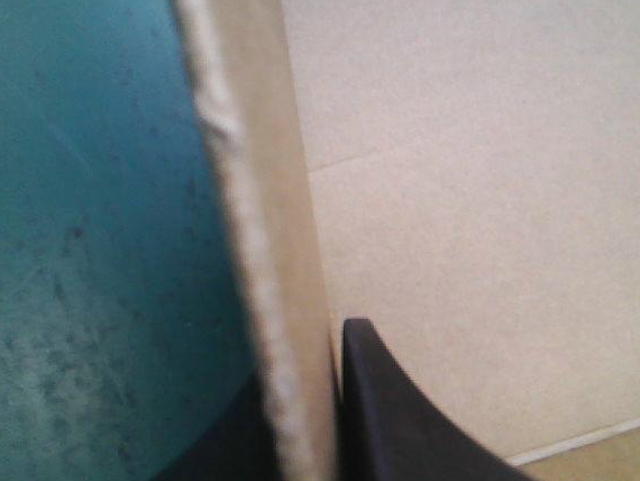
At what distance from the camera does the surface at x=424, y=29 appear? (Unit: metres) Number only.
0.184

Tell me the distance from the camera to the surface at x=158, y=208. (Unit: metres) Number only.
0.188

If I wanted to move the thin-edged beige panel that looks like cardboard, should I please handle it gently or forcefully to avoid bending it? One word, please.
Gently

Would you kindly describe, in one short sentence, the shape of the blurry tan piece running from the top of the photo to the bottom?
It is a long, narrow strip that is nearly straight and slightly slanted.

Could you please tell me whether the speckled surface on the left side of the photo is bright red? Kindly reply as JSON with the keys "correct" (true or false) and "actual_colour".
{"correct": false, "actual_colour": "teal"}

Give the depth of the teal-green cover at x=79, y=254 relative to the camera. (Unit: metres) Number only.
0.190

